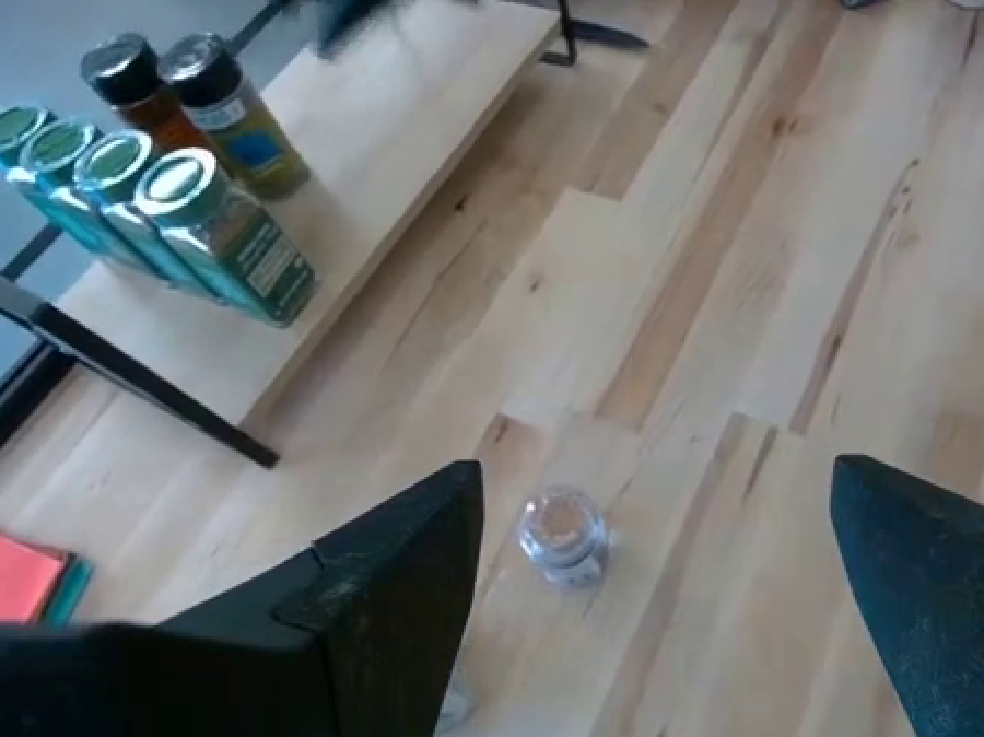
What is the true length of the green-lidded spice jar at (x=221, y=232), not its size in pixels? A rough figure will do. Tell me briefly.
The overall length of the green-lidded spice jar at (x=221, y=232) works out to 4 inches.
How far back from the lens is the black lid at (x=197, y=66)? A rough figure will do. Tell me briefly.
The distance between the lens and the black lid at (x=197, y=66) is 16 inches.
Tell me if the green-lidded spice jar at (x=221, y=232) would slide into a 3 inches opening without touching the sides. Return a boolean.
true
